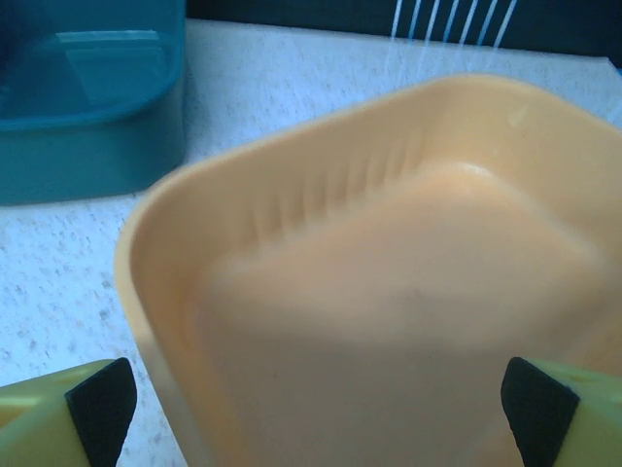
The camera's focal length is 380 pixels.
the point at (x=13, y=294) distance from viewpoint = 18.9 cm
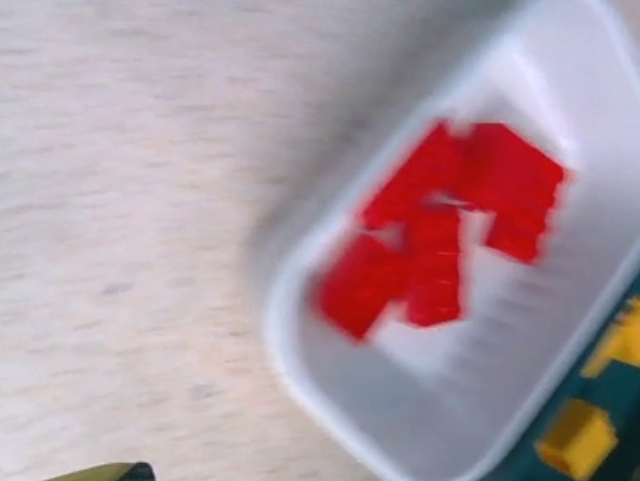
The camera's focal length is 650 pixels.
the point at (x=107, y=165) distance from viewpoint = 27.6 cm
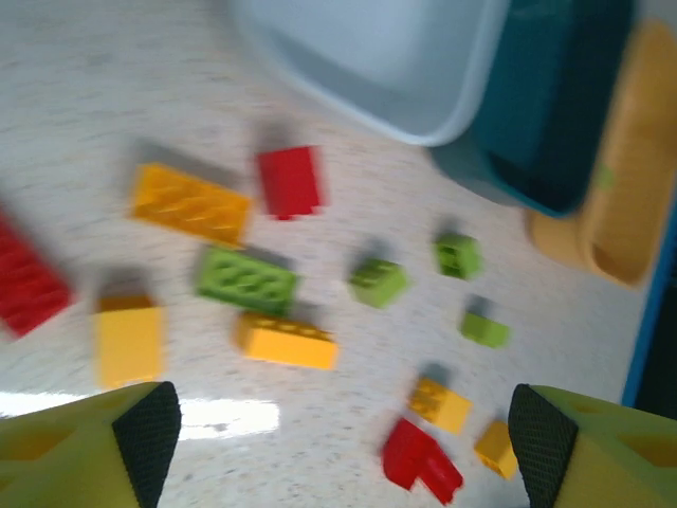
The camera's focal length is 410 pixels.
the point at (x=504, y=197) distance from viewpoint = 31.8 cm
